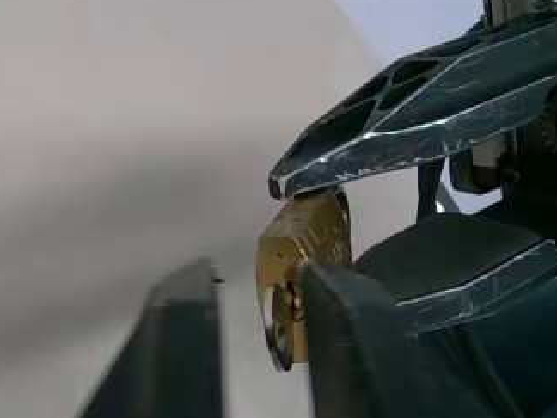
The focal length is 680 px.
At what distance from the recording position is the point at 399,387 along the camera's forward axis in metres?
0.07

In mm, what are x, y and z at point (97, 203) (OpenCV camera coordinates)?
(-71, -2, 260)

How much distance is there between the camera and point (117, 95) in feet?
1.00

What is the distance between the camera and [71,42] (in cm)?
29.7

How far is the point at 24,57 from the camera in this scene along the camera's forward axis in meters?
0.27

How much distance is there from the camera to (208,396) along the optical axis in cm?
6.8

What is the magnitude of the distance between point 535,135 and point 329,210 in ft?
0.22

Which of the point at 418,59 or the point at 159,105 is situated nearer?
the point at 418,59

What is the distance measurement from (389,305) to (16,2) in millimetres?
253

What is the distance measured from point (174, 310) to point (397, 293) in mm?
61

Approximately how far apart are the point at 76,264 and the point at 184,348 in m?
0.17

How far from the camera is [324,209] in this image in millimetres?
117

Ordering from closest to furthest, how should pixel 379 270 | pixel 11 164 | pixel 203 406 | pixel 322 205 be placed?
pixel 203 406 < pixel 322 205 < pixel 379 270 < pixel 11 164

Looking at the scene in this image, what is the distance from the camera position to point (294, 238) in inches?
4.12

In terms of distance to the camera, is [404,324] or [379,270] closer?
[404,324]

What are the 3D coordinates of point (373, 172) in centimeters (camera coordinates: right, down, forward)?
(1.6, -0.6, 12.0)

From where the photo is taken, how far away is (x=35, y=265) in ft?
0.73

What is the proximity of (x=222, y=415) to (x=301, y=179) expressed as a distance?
5.7 centimetres

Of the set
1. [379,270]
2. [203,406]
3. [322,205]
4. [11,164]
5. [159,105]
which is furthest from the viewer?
[159,105]

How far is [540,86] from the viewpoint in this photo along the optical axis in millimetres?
132

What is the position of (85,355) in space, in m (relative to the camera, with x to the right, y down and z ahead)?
(-0.065, 0.049, 0.220)

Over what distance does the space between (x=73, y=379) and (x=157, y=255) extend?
7.3 centimetres

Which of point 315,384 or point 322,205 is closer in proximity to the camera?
point 315,384
